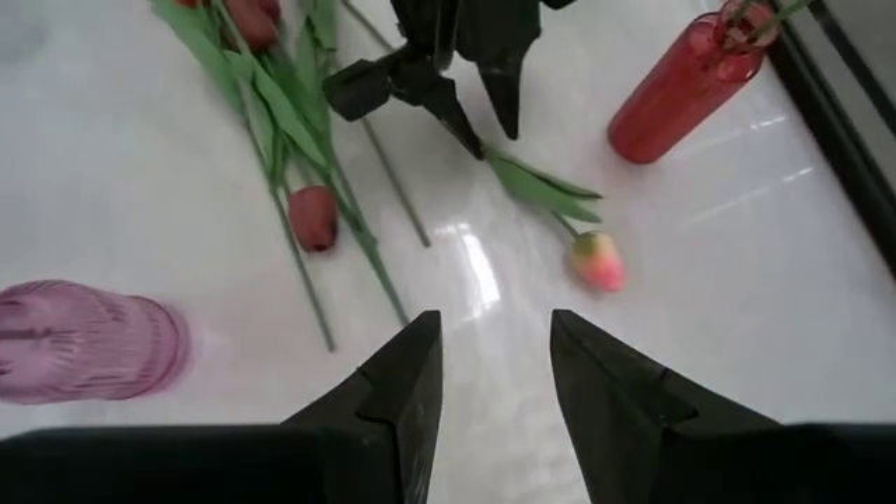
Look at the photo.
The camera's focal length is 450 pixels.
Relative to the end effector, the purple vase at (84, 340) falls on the left.
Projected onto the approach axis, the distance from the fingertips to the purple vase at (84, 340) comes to 0.088 metres.
